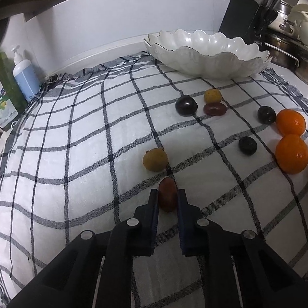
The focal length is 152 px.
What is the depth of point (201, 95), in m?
0.223
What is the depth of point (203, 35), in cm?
33.8
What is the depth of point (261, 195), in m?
0.124
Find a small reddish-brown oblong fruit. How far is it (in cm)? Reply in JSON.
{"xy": [167, 194], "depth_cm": 11.7}
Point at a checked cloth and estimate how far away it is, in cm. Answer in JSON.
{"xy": [70, 148], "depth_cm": 17.3}
